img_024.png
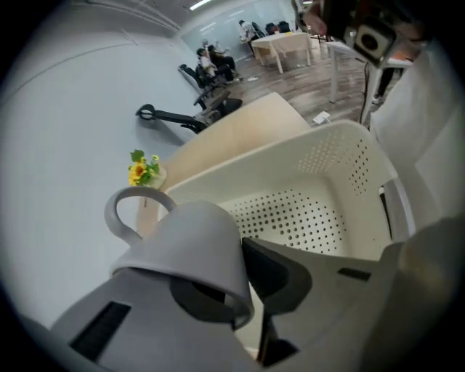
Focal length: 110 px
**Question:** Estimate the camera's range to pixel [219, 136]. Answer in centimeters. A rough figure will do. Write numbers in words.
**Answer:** Thirty-nine centimetres.

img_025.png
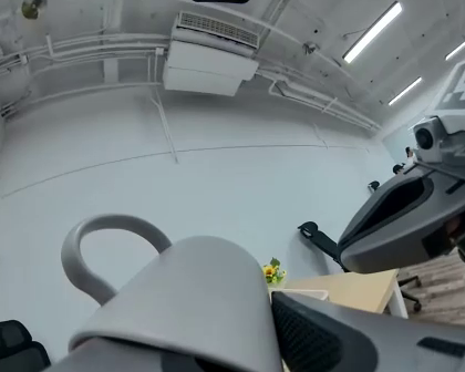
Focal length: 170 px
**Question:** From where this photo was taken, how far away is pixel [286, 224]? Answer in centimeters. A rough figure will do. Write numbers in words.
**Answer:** One hundred fifty-one centimetres.

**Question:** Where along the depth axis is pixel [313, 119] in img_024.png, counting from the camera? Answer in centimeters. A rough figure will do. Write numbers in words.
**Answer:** Ninety-three centimetres.

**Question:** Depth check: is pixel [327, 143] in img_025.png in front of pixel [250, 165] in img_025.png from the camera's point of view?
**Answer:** No.

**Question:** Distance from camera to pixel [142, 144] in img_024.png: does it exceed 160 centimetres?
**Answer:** No.

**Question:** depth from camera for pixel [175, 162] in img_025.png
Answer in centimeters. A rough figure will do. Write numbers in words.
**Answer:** One hundred forty-two centimetres.

